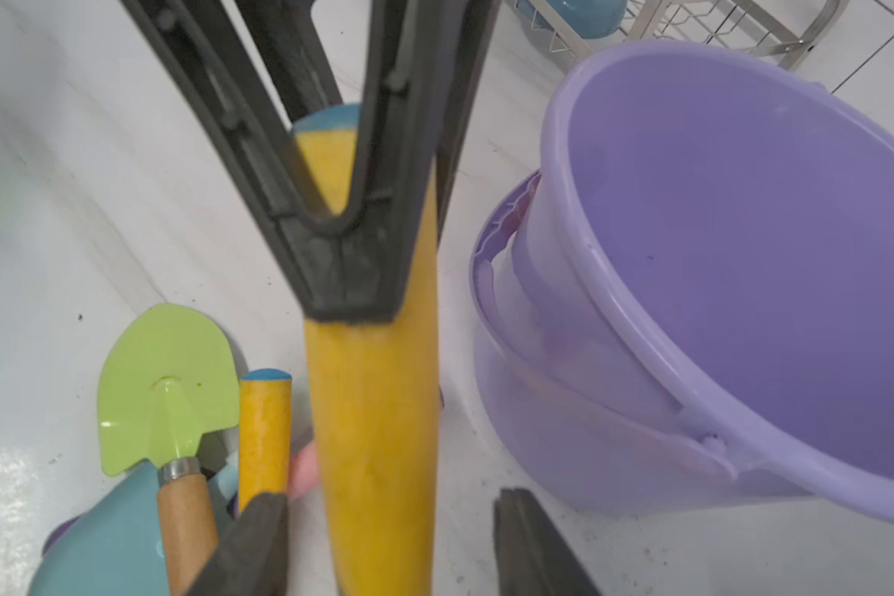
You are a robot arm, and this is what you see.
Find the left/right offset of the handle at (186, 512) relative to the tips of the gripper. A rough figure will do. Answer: Left by 94 millimetres
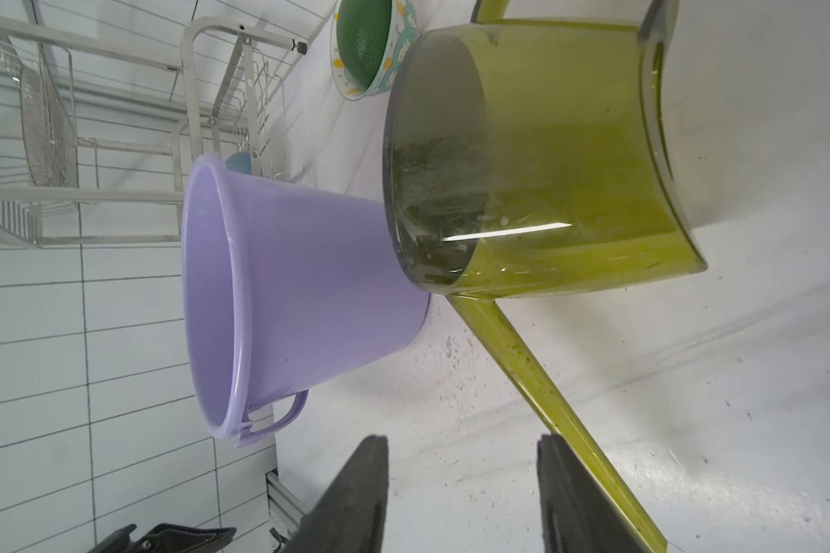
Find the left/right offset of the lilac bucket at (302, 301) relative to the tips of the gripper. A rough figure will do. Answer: Left by 113 millimetres
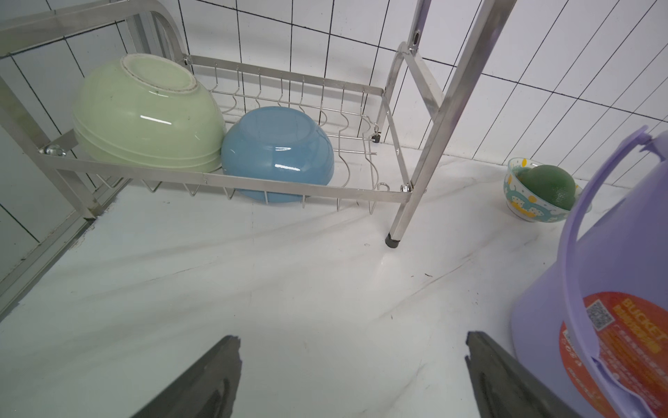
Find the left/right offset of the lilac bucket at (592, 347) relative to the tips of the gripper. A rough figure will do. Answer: Right by 144 millimetres
